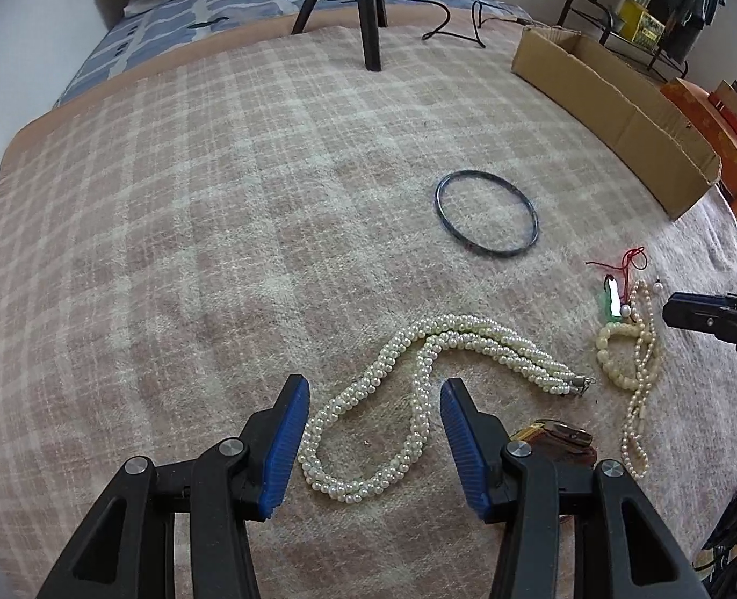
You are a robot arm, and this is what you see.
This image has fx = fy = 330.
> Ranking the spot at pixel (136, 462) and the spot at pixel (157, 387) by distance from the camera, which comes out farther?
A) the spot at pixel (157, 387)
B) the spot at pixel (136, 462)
A) the spot at pixel (157, 387)
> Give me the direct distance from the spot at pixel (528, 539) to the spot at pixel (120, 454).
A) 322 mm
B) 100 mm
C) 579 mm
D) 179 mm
D) 179 mm
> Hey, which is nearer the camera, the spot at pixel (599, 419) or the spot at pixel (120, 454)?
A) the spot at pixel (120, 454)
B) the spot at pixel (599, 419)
A) the spot at pixel (120, 454)
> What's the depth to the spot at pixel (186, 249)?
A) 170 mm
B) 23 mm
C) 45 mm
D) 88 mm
A) 170 mm
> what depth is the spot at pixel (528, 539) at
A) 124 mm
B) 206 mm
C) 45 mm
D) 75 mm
C) 45 mm
